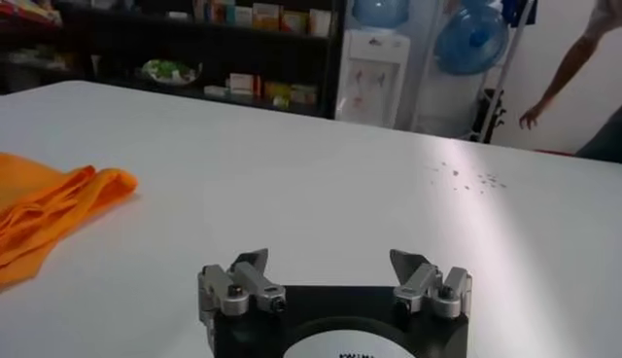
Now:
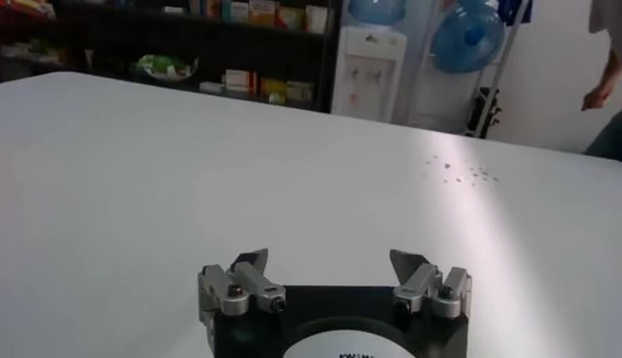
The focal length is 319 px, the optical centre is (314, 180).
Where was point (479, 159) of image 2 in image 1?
[486, 165]
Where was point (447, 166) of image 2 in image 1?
[455, 173]
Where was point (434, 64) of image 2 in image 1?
[439, 66]
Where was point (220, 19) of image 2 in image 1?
[224, 24]
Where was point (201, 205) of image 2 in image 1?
[207, 215]
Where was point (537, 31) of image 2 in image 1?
[539, 32]
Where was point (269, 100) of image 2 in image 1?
[273, 104]
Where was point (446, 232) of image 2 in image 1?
[454, 241]
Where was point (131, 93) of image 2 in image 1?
[137, 101]
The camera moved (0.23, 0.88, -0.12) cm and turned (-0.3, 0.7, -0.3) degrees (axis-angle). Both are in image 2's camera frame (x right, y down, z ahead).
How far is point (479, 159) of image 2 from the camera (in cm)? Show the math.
Match in image 1: (486, 165)
Lens distortion: small
Without the rotation = (486, 165) rotated by (0.3, -0.7, 0.3) degrees = (481, 164)
Disparity in y = 164 - 159 = 5 px, too small to triangulate
Estimated depth ≈ 53.2 cm
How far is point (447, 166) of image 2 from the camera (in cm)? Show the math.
Match in image 1: (455, 173)
Lens distortion: small
Without the rotation = (455, 173) rotated by (0.3, -0.7, 0.3) degrees = (450, 172)
Disparity in y = 172 - 166 = 6 px, too small to triangulate
Estimated depth ≈ 49.5 cm
